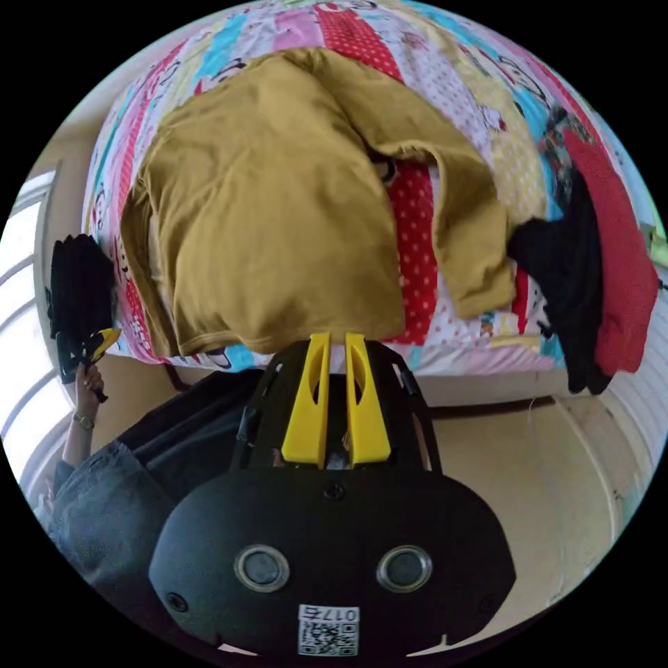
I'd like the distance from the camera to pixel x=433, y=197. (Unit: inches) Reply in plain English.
Relative to the camera, pixel x=433, y=197 sits at a depth of 7.8 in.

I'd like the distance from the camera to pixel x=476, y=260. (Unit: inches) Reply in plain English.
Relative to the camera, pixel x=476, y=260 sits at a depth of 7.8 in.

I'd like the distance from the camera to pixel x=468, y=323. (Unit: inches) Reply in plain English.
Relative to the camera, pixel x=468, y=323 sits at a depth of 9.4 in.

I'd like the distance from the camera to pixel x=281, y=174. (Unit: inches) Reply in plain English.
Relative to the camera, pixel x=281, y=174 sits at a depth of 7.8 in.

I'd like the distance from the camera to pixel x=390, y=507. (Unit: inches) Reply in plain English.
Relative to the camera, pixel x=390, y=507 sits at a depth of 1.6 in.

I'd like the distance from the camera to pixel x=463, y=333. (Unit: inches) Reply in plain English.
Relative to the camera, pixel x=463, y=333 sits at a depth of 9.6 in.

